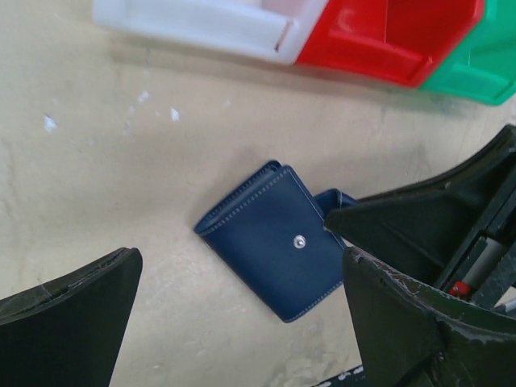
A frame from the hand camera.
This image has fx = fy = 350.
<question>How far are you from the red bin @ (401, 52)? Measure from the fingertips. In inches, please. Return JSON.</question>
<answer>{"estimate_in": 7.8}</answer>
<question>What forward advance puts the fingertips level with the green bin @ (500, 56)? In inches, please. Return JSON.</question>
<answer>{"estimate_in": 9.0}</answer>
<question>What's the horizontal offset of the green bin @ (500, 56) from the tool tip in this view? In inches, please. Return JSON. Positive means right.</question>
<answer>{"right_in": 9.2}</answer>
